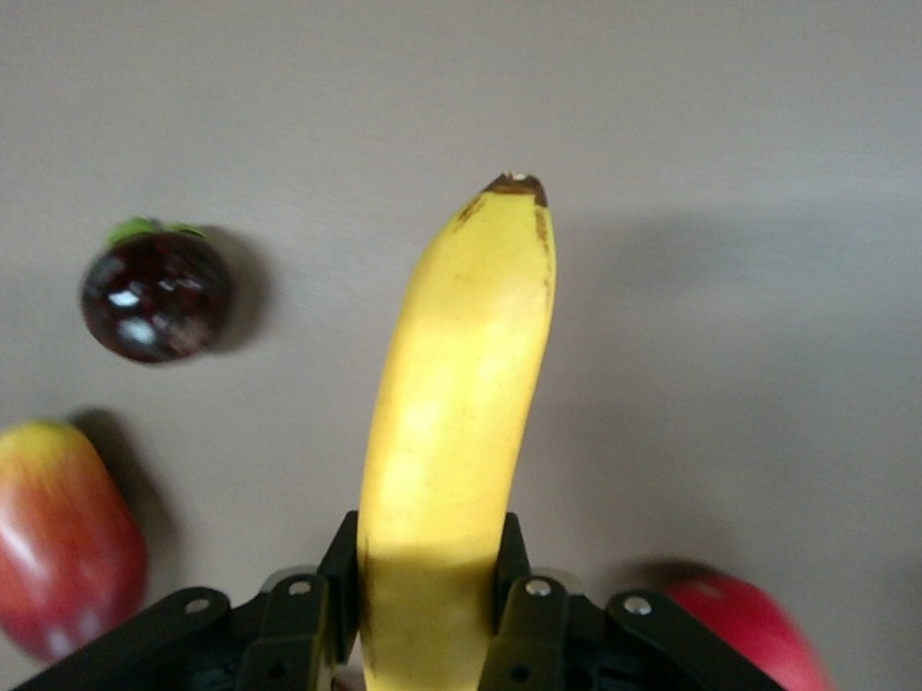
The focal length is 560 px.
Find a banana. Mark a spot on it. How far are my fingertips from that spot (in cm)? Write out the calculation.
Where the fingertips would meet: at (430, 562), depth ≈ 16.4 cm
Banana: at (454, 432), depth ≈ 12.4 cm
Forward = object depth − fingertip depth = 12.4 − 16.4 = -4.0 cm
Right of the fingertips ≈ 0.8 cm
Down from the fingertips ≈ -4.4 cm
Straight-line distance = √(forward² + right² + down²) = √((-4.0)² + 0.8² + (-4.4)²) = 6.0 cm
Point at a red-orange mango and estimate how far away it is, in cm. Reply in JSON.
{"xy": [58, 542], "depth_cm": 24.8}
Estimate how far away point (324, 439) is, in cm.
28.4
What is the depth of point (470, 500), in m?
0.127
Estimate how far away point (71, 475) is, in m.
0.257
